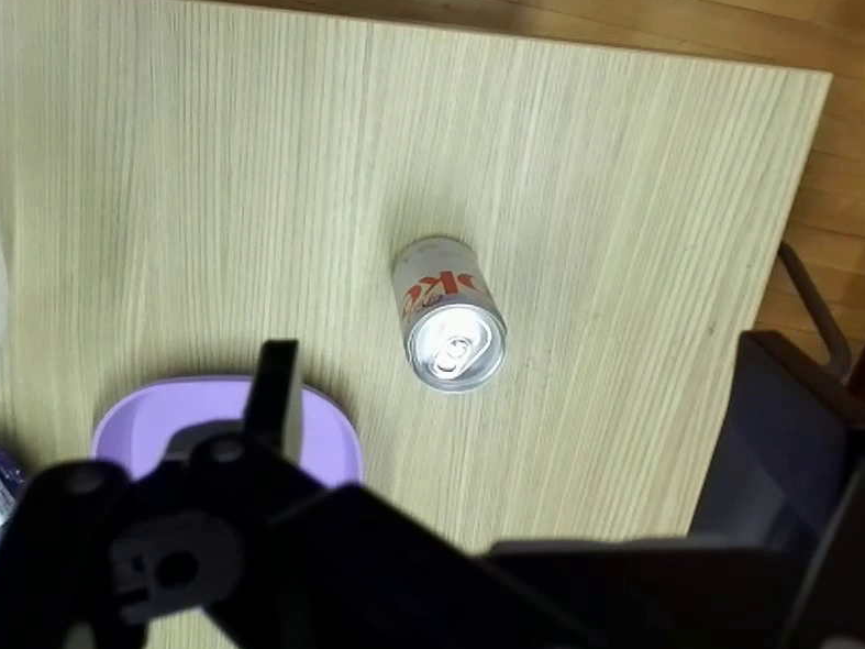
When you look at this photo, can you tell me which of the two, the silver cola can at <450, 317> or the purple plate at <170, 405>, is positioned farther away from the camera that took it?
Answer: The purple plate
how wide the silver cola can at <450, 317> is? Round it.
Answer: 5 cm
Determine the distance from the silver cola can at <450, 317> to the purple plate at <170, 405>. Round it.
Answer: 24 cm
